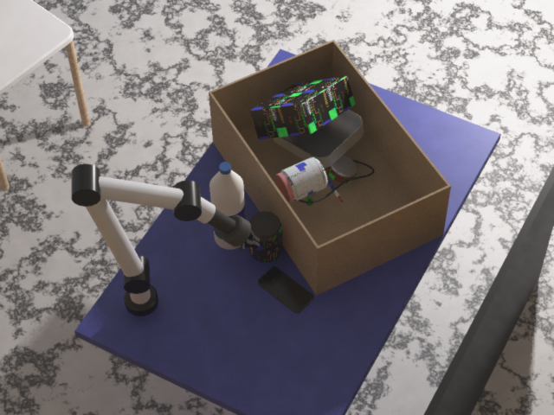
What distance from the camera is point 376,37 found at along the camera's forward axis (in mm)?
4812

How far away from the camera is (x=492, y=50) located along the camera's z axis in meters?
4.764

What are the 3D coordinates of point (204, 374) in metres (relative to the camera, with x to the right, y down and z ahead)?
(-0.184, 0.426, 3.267)

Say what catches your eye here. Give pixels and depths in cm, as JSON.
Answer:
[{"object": "phone", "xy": [286, 290], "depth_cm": 340.4}, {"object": "bottle", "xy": [227, 197], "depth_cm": 330.5}]

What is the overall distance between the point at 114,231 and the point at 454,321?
1406mm

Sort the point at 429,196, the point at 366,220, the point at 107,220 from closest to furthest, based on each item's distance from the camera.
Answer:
the point at 107,220
the point at 429,196
the point at 366,220

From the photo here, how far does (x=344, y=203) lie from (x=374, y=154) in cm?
19.7

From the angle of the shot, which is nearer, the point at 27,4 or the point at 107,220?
the point at 107,220

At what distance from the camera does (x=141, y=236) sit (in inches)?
168.96

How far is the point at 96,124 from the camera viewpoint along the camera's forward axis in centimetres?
458.1

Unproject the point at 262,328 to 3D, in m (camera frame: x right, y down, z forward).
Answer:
(-0.037, 0.316, 3.345)

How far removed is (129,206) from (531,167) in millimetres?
1390

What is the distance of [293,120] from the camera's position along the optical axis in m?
3.456

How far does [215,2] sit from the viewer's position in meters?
4.934

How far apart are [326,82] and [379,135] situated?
0.213 m

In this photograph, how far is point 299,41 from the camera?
4807mm

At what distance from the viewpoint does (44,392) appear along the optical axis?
395.2cm
